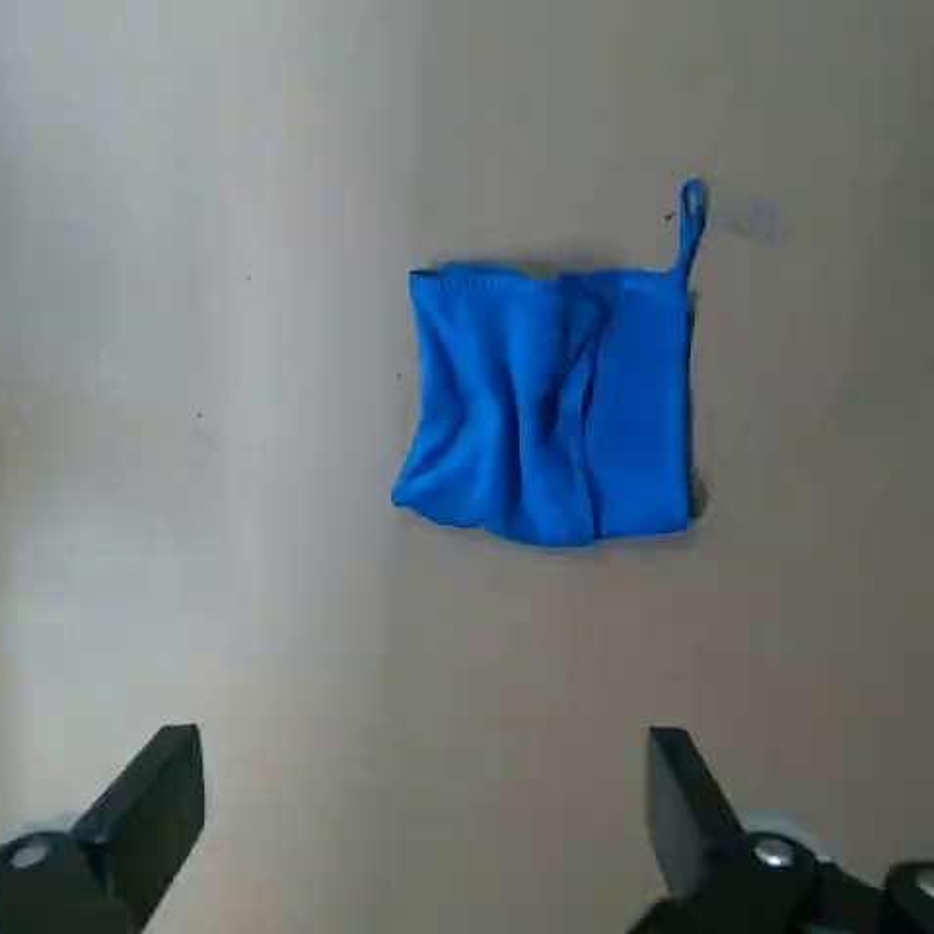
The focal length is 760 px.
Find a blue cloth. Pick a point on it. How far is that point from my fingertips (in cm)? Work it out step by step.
Where the fingertips would meet: at (430, 734), depth ≈ 15.6 cm
Blue cloth: at (553, 427), depth ≈ 40.4 cm
Ahead = object depth - fingertip depth = 40.4 - 15.6 = 24.8 cm
Right of the fingertips ≈ 5.2 cm
Down from the fingertips ≈ -7.8 cm
Straight-line distance = √(ahead² + right² + down²) = √(24.8² + 5.2² + (-7.8)²) = 26.5 cm
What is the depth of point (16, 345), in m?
0.418
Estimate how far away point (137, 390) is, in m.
0.422
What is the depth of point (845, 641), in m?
0.442
